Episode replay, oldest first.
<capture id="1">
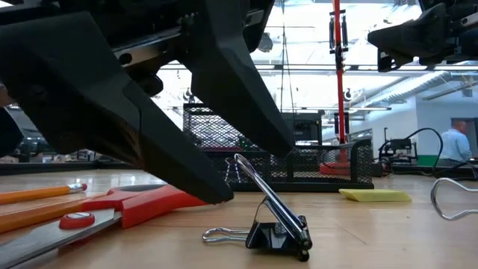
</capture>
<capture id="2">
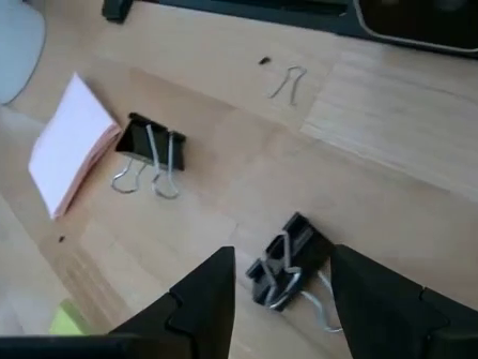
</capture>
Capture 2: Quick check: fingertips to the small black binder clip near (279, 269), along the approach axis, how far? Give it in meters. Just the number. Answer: 0.012
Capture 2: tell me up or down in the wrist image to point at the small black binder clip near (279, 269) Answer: down
